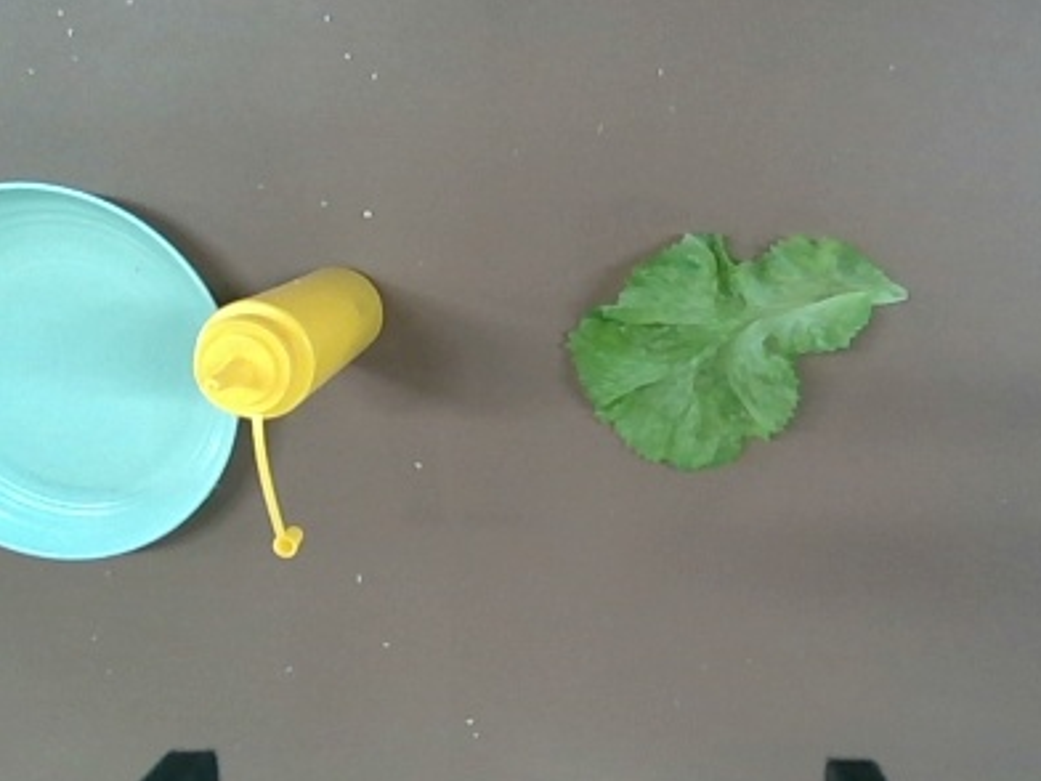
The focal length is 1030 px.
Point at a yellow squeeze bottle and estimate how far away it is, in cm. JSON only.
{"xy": [269, 349], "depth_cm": 38.9}
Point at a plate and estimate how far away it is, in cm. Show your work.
Location: (27, 322)
Edge pixels: (7, 185), (75, 558)
Apparent size = sqrt((75 - 7)^2 + (558 - 185)^2) = 379 px
Real size: about 19.8 cm
Depth = focal length * real size / apparent size = 1030 * 19.8 / 379 = 53.8 cm
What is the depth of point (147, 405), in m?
0.545
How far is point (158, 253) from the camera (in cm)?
51.5
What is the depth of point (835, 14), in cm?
49.7
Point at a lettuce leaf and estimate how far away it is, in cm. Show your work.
Location: (683, 362)
Edge pixels: (624, 436), (811, 236)
Apparent size = sqrt((811 - 624)^2 + (436 - 236)^2) = 274 px
Real size: about 14.1 cm
Depth = focal length * real size / apparent size = 1030 * 14.1 / 274 = 53.0 cm
